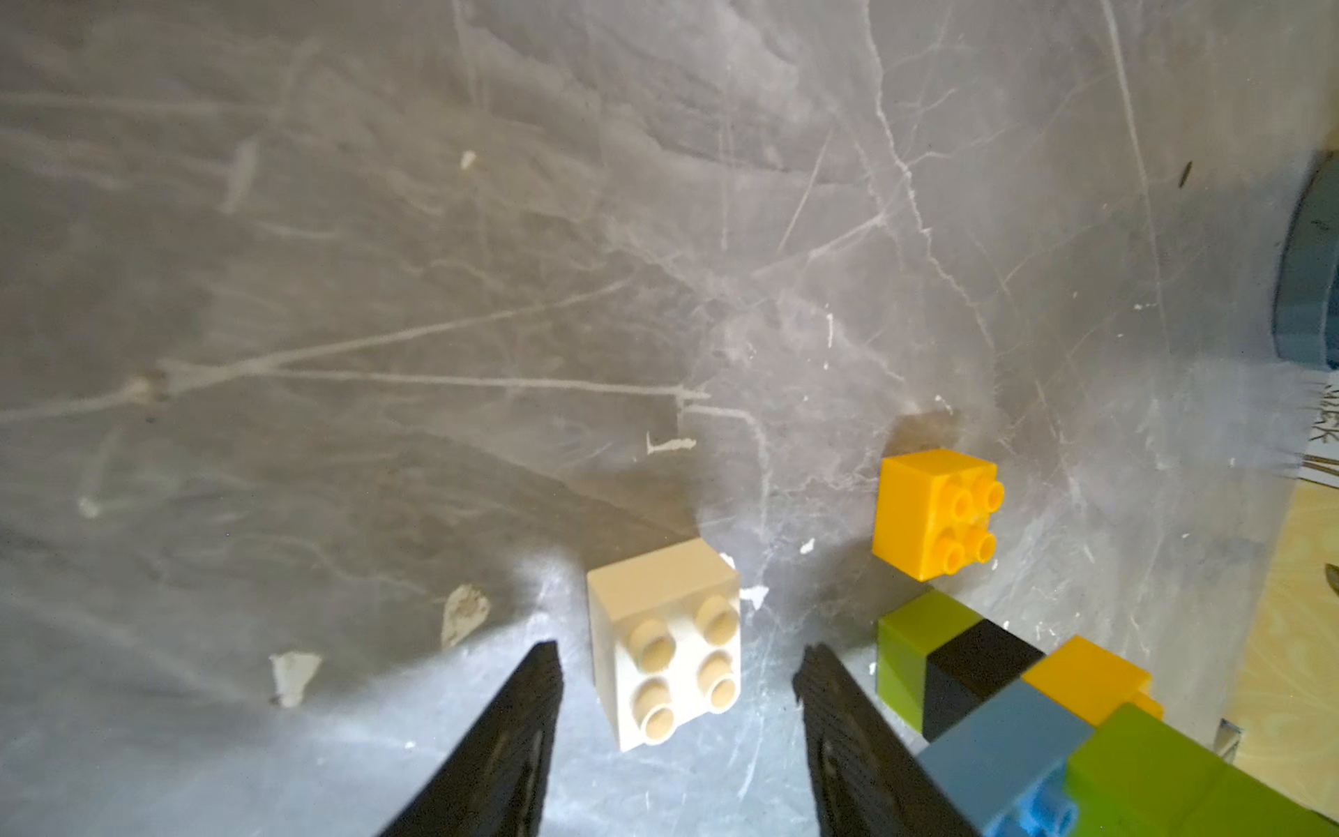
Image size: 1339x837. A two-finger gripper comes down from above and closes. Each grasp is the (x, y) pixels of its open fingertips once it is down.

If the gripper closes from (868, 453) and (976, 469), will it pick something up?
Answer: Yes

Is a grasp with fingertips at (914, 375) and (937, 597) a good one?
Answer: No

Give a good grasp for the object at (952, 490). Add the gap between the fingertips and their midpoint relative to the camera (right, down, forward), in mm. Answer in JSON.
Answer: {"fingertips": [[842, 538], [987, 448]], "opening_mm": 71, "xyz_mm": [82, 25, 155]}

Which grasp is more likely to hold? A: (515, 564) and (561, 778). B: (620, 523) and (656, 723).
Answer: B

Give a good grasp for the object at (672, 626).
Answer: [[545, 662], [746, 590]]

